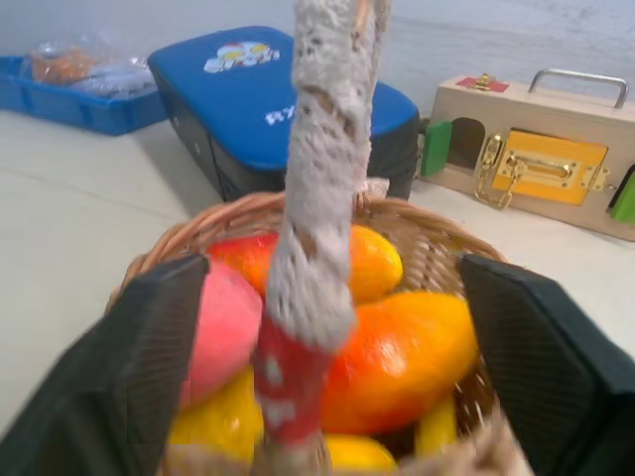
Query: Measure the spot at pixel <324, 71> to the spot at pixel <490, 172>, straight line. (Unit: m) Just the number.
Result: 0.416
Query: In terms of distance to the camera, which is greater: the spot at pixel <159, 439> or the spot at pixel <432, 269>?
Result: spot at pixel <432, 269>
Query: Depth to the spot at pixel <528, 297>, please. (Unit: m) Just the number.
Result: 0.072
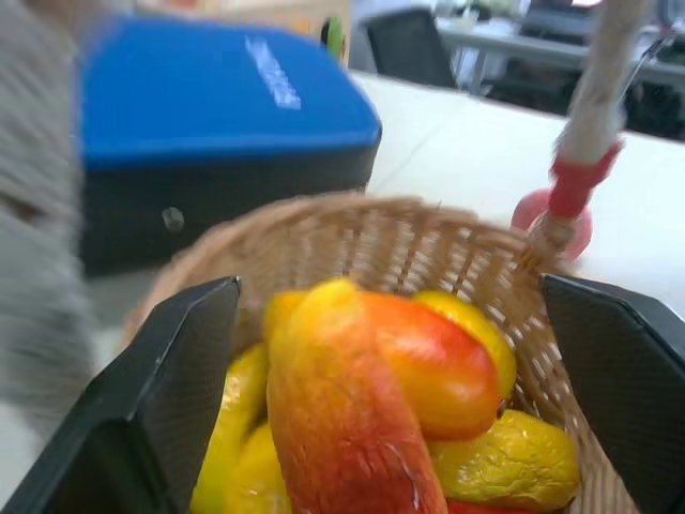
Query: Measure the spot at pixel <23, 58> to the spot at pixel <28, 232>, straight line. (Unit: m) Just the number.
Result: 0.030
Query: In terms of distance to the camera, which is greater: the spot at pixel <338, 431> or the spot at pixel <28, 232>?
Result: spot at pixel <338, 431>
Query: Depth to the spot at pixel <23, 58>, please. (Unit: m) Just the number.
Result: 0.065
